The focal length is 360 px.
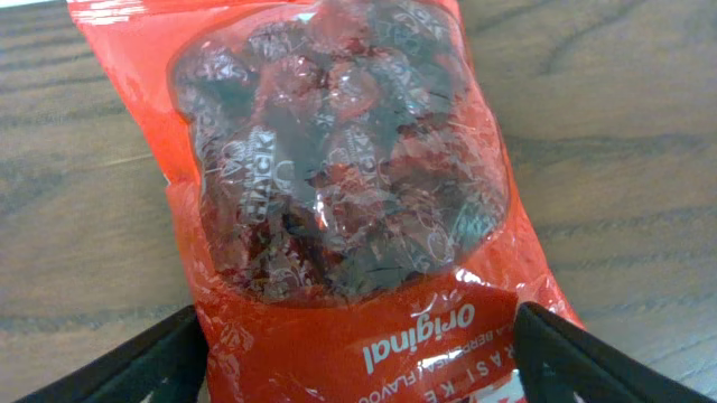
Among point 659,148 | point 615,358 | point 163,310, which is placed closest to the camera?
point 615,358

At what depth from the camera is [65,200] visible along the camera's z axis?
11.2 cm

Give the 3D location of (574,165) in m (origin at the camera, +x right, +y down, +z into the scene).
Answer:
(0.077, -0.012, 0.127)

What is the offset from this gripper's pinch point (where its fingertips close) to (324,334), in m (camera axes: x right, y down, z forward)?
(-0.006, -0.006, -0.017)

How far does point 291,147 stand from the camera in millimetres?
81

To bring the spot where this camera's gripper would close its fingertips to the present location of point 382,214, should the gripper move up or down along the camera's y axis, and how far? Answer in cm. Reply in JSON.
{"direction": "up", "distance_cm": 3.2}

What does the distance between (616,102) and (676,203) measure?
1.62 inches

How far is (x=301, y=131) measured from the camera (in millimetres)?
82

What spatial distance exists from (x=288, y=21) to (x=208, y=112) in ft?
0.101

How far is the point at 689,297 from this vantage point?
12.0 cm

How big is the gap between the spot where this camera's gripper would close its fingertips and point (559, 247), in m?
0.075

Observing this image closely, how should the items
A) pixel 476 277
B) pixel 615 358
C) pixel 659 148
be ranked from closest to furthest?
pixel 615 358
pixel 476 277
pixel 659 148

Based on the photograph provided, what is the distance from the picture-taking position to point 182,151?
0.084 metres

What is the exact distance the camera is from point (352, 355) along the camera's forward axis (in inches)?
3.09

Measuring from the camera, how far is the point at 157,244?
4.37 inches

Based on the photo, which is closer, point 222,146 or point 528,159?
point 222,146

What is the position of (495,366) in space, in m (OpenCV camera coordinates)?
(0.034, 0.041, 0.088)

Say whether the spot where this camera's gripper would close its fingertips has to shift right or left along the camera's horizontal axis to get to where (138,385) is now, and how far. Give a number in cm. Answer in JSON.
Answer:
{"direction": "left", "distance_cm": 3.9}

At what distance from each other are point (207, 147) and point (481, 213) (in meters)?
0.066

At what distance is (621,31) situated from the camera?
0.456ft

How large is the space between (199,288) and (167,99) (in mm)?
46

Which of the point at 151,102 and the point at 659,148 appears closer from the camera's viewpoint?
the point at 151,102

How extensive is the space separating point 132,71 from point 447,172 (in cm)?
8.1

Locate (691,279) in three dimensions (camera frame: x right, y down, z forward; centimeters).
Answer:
(11.3, 2.7, 12.1)

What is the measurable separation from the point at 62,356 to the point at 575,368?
5.13 inches

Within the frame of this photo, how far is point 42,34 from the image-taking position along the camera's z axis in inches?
4.79

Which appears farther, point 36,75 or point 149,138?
point 36,75
